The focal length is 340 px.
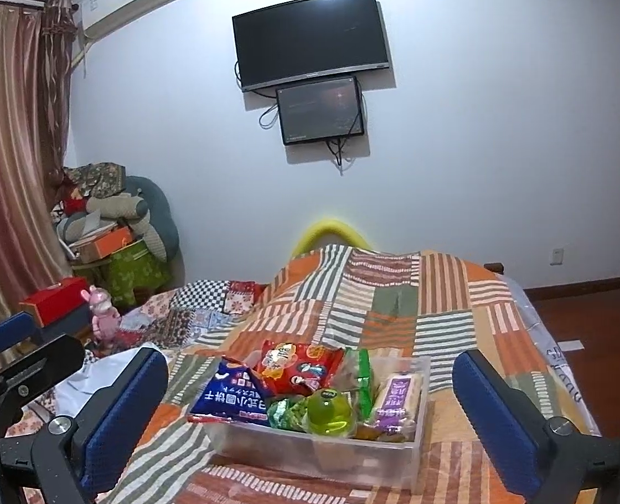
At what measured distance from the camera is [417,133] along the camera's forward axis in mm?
1492

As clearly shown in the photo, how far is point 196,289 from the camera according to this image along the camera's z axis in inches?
48.30

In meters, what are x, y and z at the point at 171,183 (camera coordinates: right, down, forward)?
(-0.782, -0.394, 1.810)

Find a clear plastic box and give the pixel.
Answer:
(319,451)

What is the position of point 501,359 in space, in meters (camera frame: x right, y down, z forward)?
(0.301, 0.166, 0.458)

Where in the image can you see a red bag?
(299, 365)

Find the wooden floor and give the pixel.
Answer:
[612,324]

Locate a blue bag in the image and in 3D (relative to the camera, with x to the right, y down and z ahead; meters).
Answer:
(230, 399), at (-0.085, 0.158, 0.338)

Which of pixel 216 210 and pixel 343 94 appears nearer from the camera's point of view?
pixel 343 94

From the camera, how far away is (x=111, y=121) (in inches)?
69.47

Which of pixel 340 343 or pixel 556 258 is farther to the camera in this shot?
pixel 556 258

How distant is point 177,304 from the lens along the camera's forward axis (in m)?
1.21

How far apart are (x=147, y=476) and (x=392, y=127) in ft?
5.18

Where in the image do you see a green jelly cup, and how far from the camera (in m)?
[330,412], 0.314 m

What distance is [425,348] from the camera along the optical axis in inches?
23.37

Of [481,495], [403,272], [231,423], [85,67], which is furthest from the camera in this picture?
[85,67]

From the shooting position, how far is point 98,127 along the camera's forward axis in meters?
1.79

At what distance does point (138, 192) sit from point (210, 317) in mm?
1021

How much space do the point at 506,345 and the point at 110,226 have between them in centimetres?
181.1

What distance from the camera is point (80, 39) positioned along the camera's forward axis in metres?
1.60

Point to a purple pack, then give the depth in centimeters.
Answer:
[396, 399], 31.6 centimeters

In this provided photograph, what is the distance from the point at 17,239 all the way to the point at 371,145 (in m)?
1.90

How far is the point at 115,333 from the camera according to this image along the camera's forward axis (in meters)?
1.06
